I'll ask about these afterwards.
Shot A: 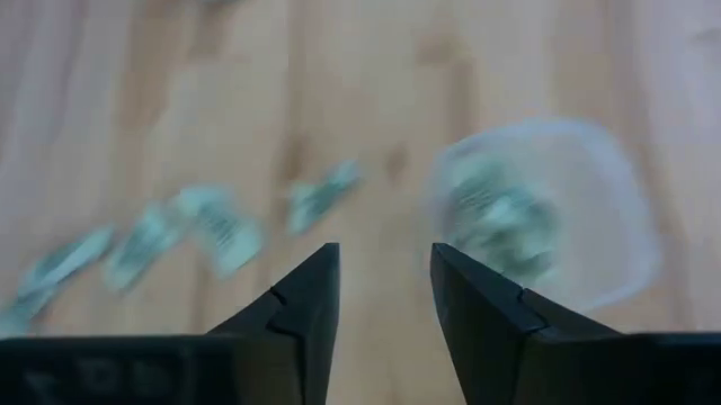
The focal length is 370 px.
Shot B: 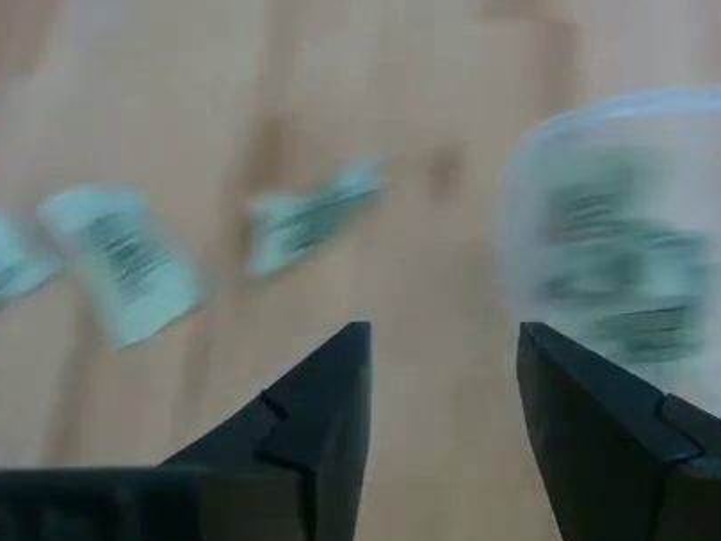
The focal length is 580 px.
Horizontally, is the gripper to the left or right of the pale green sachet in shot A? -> Right
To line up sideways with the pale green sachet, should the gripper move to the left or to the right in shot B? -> Left
